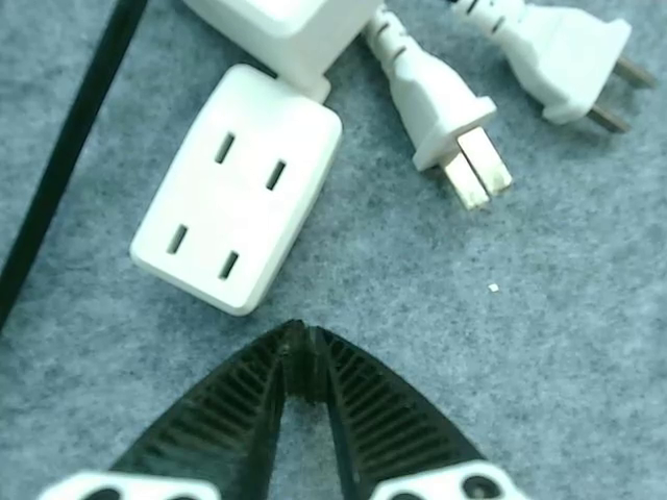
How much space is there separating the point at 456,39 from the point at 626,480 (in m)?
0.128

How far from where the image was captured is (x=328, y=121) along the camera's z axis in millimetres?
105

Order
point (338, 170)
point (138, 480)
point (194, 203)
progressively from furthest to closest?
point (338, 170) > point (194, 203) > point (138, 480)

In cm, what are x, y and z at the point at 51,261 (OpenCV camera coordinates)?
(-7.6, 0.3, 12.2)

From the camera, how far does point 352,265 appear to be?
0.125 metres

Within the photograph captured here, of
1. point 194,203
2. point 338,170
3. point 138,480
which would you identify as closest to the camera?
point 138,480

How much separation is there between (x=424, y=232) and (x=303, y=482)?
0.074 m

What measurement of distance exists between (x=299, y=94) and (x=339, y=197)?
29mm

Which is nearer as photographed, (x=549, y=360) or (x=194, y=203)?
(x=194, y=203)

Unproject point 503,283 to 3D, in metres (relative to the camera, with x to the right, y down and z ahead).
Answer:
(0.042, 0.009, 0.126)

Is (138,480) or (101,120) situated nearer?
(138,480)

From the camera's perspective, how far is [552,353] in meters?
0.127

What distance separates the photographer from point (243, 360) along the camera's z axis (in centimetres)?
10.3

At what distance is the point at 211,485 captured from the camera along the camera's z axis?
73 mm

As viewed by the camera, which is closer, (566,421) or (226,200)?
(226,200)

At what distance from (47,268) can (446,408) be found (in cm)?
11.1

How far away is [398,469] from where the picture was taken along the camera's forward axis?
78mm

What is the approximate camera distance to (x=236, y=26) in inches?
3.94

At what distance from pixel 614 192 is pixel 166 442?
122 millimetres

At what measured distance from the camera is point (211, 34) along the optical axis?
4.77 inches

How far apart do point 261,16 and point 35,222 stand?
0.259 ft

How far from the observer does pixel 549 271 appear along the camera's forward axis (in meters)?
0.127

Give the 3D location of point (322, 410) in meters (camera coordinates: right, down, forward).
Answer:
(-0.006, 0.043, 0.125)
